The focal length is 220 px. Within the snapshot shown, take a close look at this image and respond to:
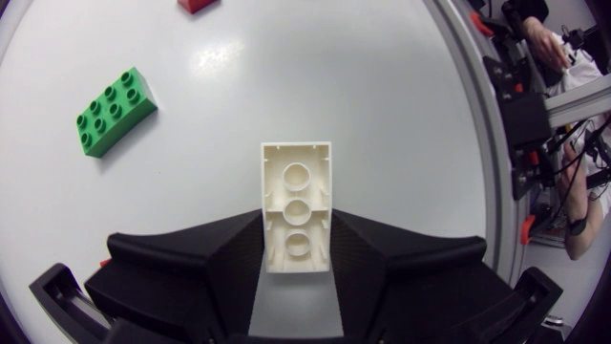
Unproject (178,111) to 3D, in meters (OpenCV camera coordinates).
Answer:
(-0.079, -0.030, 0.129)

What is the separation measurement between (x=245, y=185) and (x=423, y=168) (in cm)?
13.8

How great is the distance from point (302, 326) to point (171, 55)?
0.223 meters

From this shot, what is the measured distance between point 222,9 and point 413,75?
0.589 feet

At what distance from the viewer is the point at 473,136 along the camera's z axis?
0.176 m

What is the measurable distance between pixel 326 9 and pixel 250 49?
0.084 m

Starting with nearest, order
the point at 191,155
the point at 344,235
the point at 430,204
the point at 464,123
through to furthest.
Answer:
the point at 344,235
the point at 191,155
the point at 430,204
the point at 464,123

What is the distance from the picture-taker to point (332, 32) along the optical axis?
16.0 centimetres

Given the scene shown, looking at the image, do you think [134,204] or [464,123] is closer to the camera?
[134,204]

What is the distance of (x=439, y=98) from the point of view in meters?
0.172

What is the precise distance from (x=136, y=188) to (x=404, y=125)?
20.4cm

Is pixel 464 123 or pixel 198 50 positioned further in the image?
pixel 464 123

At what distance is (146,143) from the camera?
4.79 inches

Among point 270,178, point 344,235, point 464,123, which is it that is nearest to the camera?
point 344,235

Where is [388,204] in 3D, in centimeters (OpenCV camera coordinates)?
(6.8, 3.5, 14.6)

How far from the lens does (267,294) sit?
12.2 cm

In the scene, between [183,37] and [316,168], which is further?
[183,37]

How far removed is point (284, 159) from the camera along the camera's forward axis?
108 millimetres

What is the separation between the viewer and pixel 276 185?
10.4 centimetres

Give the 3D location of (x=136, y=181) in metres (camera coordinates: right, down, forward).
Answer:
(-0.108, 0.017, 0.117)

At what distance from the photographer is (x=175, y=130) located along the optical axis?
127 mm

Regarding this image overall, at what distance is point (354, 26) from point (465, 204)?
0.660 feet

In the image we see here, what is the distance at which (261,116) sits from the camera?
139 millimetres
